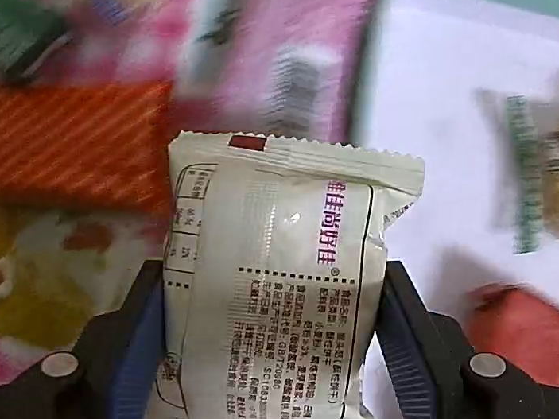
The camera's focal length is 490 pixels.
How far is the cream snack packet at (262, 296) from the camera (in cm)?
11.0
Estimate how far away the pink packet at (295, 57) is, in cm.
18.3
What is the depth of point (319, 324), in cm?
10.2
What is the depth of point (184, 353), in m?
0.103
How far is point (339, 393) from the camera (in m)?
0.098
